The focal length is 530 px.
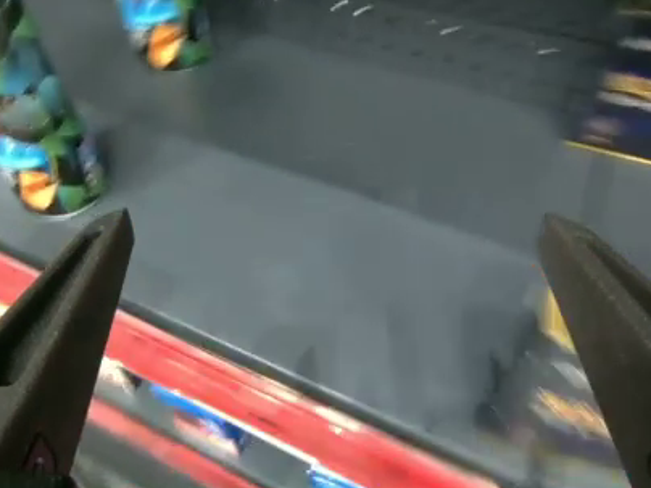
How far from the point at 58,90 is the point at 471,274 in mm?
272

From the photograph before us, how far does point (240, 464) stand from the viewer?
0.633 m

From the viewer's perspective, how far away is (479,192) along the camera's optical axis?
0.362m

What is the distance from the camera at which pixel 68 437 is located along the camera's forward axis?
8.5 centimetres

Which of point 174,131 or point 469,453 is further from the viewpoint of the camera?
point 174,131

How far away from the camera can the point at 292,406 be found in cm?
29.2

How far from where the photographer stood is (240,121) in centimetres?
40.8

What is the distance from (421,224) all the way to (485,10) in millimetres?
197

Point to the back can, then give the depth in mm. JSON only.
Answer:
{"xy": [161, 13], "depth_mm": 410}

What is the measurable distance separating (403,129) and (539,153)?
0.096 metres

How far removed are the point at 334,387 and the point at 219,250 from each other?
0.383 feet

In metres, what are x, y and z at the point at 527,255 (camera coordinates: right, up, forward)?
(0.125, -0.007, 0.334)

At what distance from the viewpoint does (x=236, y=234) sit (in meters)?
0.348

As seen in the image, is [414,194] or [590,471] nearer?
[590,471]

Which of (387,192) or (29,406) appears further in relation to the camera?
(387,192)

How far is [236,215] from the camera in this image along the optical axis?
0.357 m

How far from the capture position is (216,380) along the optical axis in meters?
0.306

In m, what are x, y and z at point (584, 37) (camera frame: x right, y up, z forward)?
(0.197, 0.158, 0.411)
